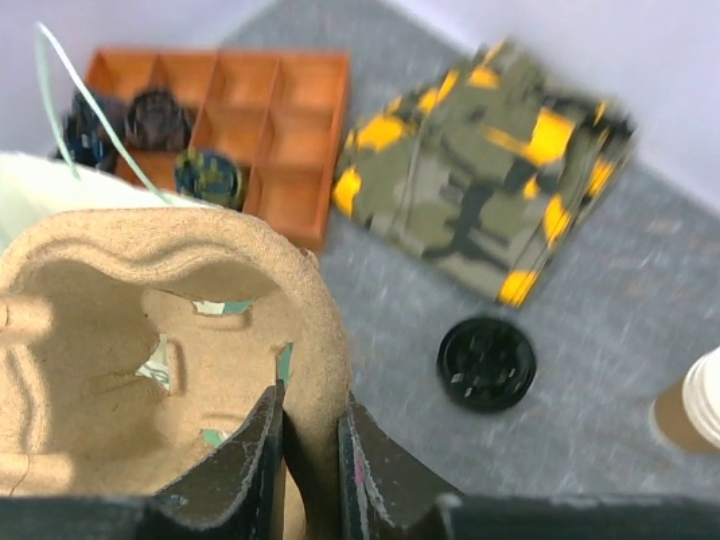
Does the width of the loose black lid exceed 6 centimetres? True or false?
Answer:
true
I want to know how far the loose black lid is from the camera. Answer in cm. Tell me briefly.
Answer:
Estimated at 51.1 centimetres.
